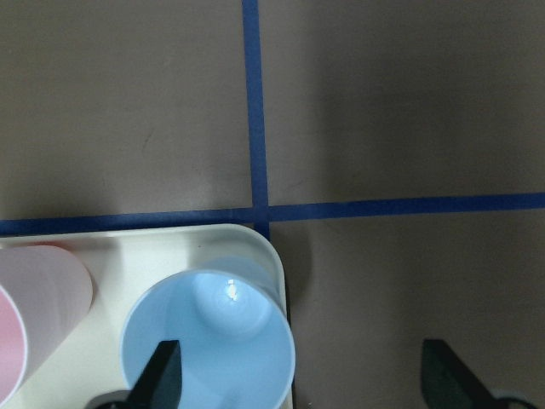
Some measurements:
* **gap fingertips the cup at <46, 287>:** 13.5 centimeters.
